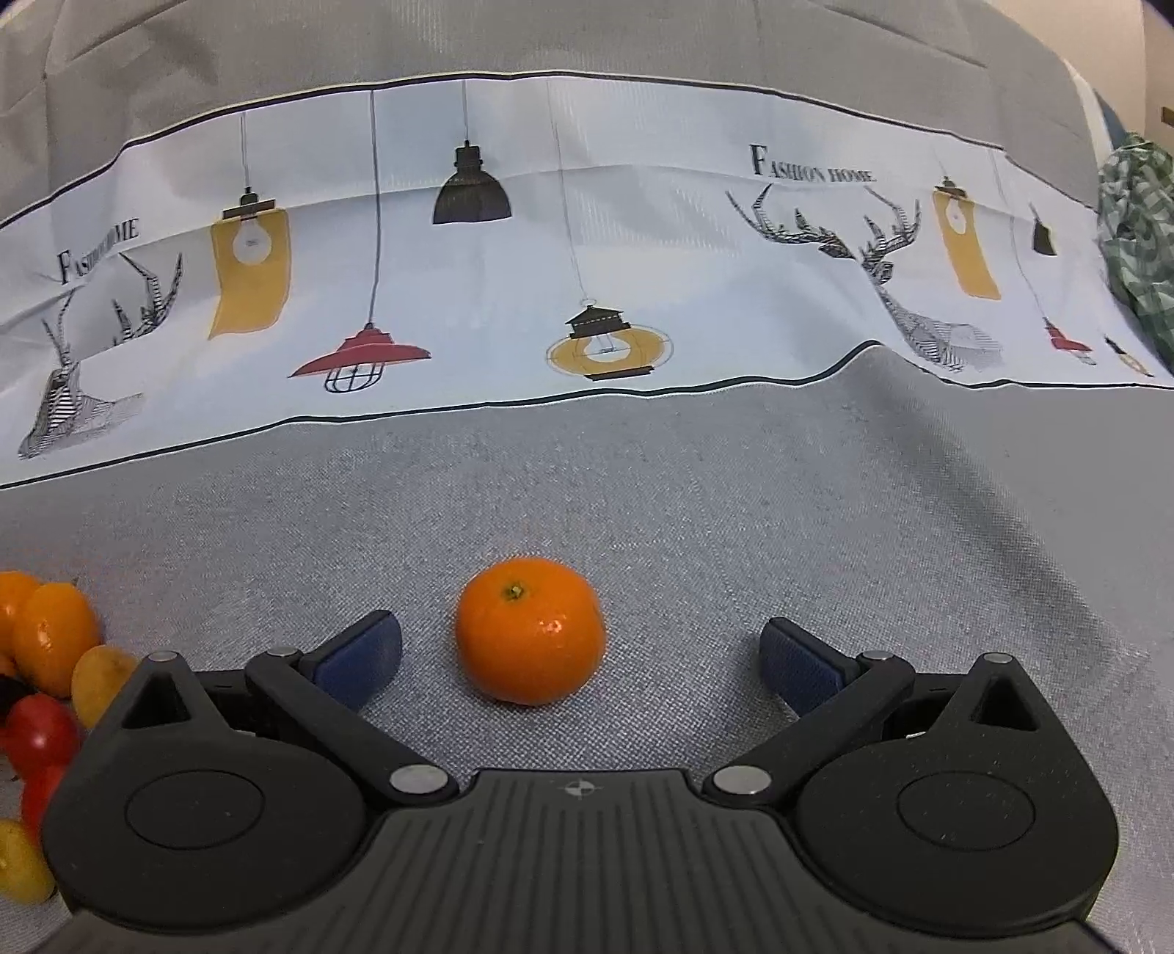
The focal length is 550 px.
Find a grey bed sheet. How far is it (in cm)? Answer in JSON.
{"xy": [915, 514], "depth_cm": 17.9}
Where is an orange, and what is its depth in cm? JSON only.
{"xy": [532, 637], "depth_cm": 12.3}
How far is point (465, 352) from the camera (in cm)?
28.8
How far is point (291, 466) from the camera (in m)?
0.210
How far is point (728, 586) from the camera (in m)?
0.161
